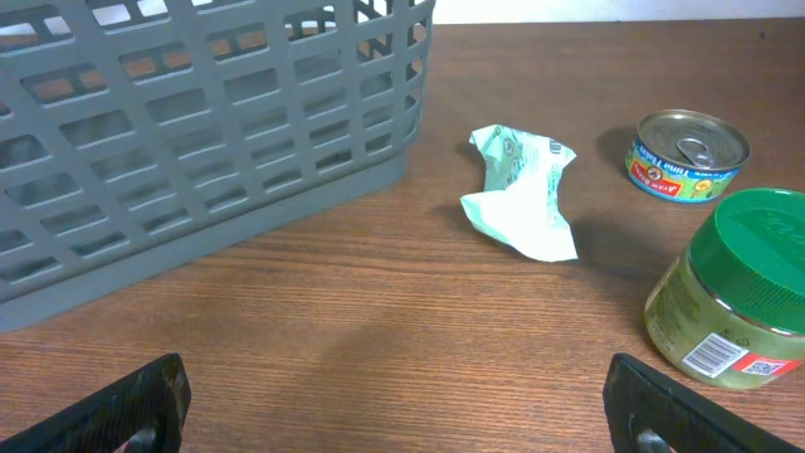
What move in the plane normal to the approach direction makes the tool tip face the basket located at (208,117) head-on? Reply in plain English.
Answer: To point right at the basket, I need to shift 10.0 centimetres left and 3.4 centimetres up.
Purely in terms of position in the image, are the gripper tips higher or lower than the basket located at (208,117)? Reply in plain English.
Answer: In the image, the gripper tips appear lower than the basket located at (208,117).
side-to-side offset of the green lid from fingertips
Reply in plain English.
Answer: Relative to the jaws, the side-to-side position of the green lid is 14.8 centimetres right.
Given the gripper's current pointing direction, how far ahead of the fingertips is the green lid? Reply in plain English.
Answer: Depth-wise, along the approach, the green lid lies in front of the fingers by 8.3 centimetres.
